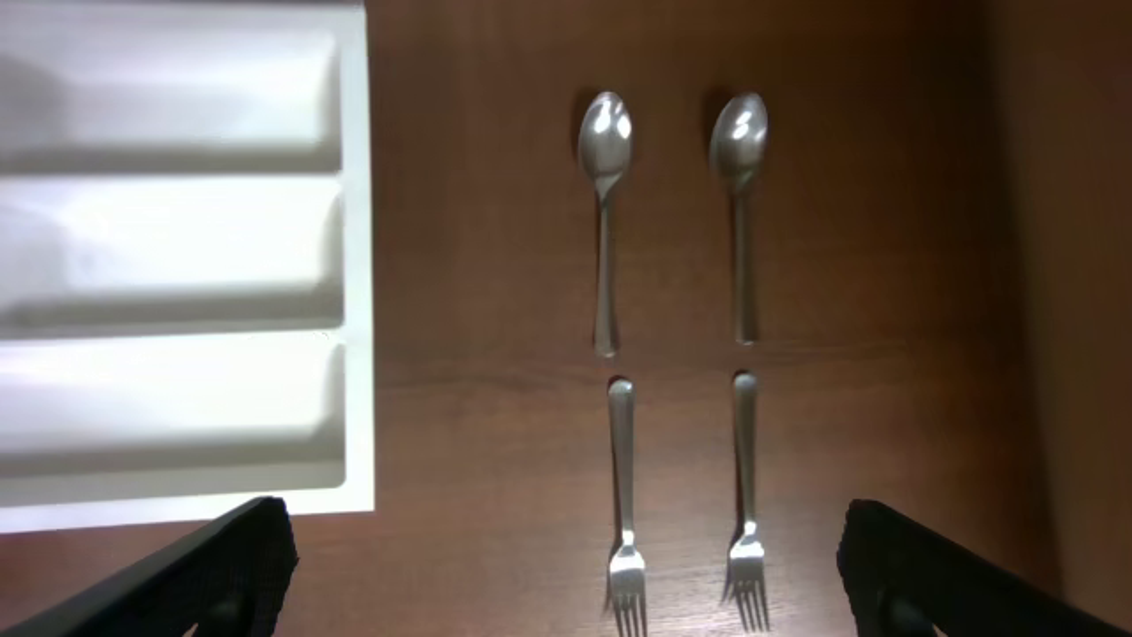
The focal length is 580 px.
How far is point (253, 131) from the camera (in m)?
0.42
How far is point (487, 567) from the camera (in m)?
0.42
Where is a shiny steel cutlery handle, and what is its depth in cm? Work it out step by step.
Location: (619, 388)
Edges: (621, 379), (621, 533)
Span in the image = 533 - 379 = 154 px
True span ≈ 11.6 cm
Distance from the camera = focal length × true span / span in the image = 580 × 11.6 / 154 = 43.7 cm
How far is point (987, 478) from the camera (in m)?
0.47
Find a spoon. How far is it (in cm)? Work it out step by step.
Location: (607, 126)
Edges: (604, 92), (604, 356)
Span in the image = 356 - 92 = 264 px
True span ≈ 20.0 cm
Distance from the camera = focal length × true span / span in the image = 580 × 20.0 / 264 = 43.9 cm
